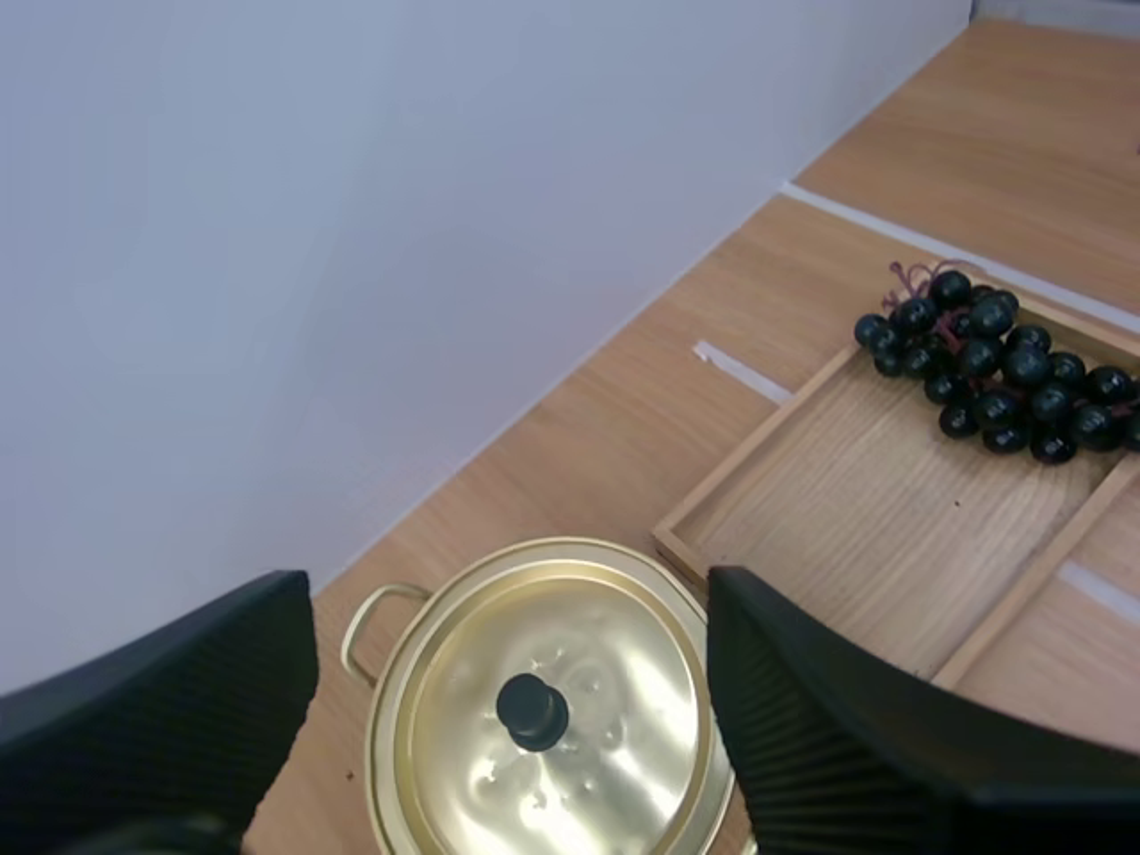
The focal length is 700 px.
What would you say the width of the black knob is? Around 1.3 inches
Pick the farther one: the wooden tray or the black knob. The wooden tray
